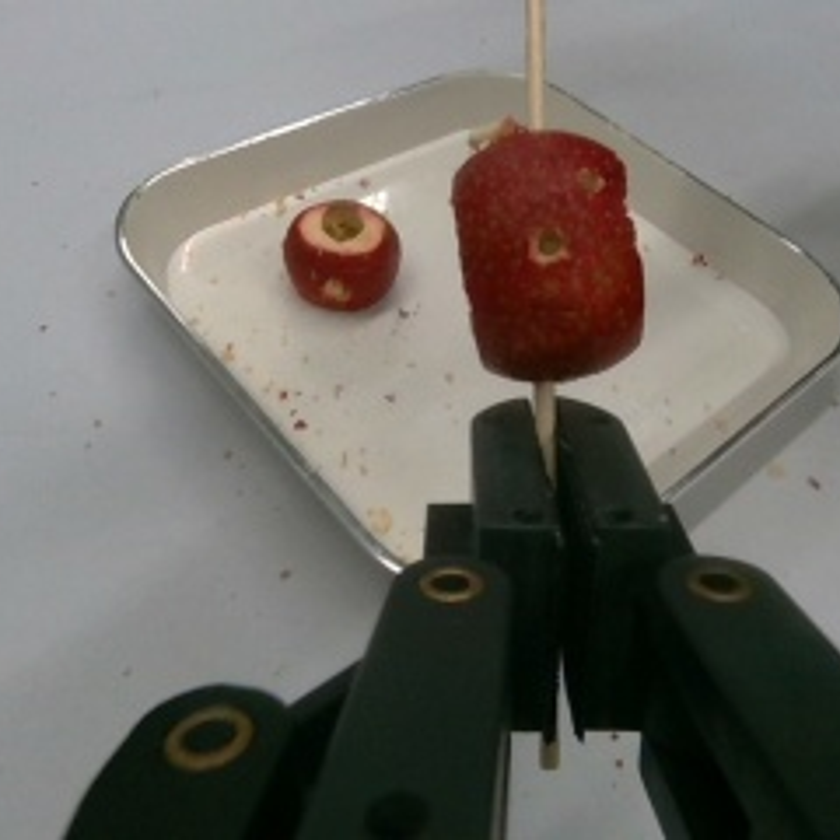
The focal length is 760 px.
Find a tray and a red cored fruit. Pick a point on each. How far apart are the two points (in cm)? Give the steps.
Tray: pixel (365, 386), depth ≈ 18.3 cm
Red cored fruit: pixel (341, 246), depth ≈ 18.6 cm
Offset in the image plane ≈ 3.5 cm
Depth offset = 18.6 − 18.3 = 0.3 cm
Distance = √(offset in the image plane² + depth offset²) = √(3.5² + 0.3²) = 3.5 cm
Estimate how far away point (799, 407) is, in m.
0.20
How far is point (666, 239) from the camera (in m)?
0.23
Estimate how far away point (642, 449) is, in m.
0.18
